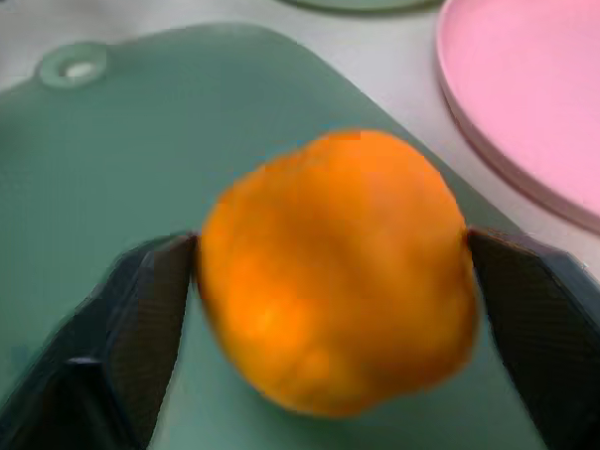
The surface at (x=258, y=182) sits 9.2 cm from the camera.
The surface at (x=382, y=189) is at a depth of 8.1 cm.
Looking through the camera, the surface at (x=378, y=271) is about 7.4 cm away.
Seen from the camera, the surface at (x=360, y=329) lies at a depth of 7.4 cm.
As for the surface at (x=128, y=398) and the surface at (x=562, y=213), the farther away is the surface at (x=562, y=213).
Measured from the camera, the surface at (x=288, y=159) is 9.3 cm away.
